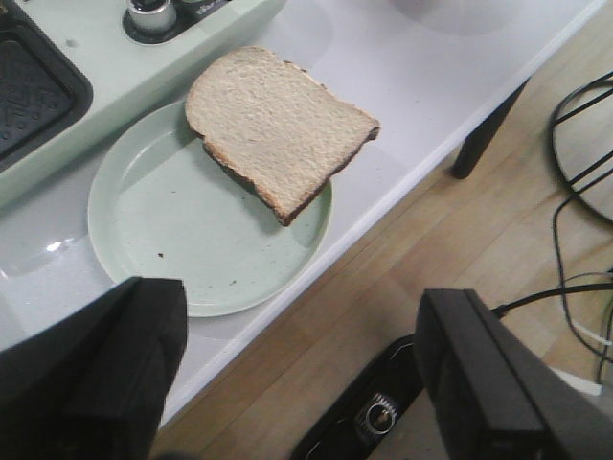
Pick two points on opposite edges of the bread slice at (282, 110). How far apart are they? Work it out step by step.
Physical span: about 10.1 cm
Edges: (229, 167), (313, 79)
Span in pixels = sqrt((313 - 229)^2 + (167 - 79)^2) = 122 px
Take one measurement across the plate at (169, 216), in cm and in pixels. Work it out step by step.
Physical span: about 17.5 cm
Edges: (102, 164), (296, 275)
Span in pixels = sqrt((296 - 102)^2 + (275 - 164)^2) = 224 px
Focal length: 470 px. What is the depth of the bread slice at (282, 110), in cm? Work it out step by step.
Depth = focal length * physical span / span in pixels = 470 * 10.1 / 122 = 38.9 cm
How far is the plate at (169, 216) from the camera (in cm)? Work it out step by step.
Depth = focal length * physical span / span in pixels = 470 * 17.5 / 224 = 36.7 cm
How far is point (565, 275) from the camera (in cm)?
117.8
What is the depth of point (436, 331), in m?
0.10
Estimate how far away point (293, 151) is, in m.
0.36
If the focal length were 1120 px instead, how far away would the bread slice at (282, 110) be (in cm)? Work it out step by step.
Depth = focal length * physical span / span in pixels = 1120 * 10.1 / 122 = 92.7 cm
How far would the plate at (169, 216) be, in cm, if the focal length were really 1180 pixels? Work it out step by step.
Depth = focal length * physical span / span in pixels = 1180 * 17.5 / 224 = 92.2 cm
